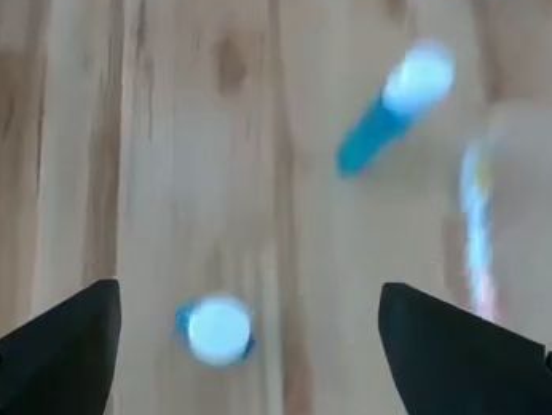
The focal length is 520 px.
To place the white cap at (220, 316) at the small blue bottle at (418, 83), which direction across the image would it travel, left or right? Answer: Right.
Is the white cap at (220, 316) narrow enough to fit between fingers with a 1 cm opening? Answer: No.
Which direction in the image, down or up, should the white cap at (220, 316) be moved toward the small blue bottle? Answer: Up.
